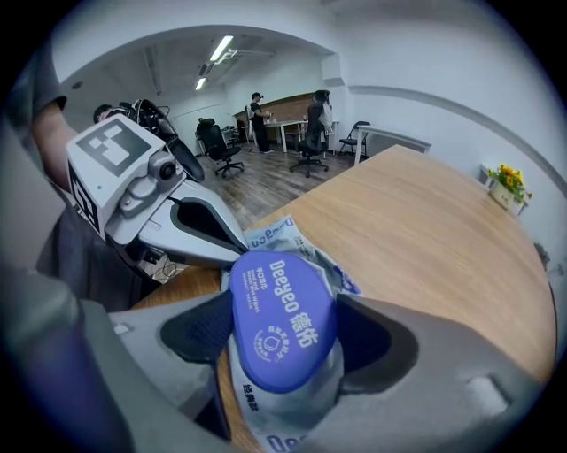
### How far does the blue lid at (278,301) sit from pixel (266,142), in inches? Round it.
152 inches

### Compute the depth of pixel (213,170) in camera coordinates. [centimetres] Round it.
287 centimetres

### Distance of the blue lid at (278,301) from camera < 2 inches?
no

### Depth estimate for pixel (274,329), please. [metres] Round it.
0.07 metres

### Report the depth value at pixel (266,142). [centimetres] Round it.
315 centimetres

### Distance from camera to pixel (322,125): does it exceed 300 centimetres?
no

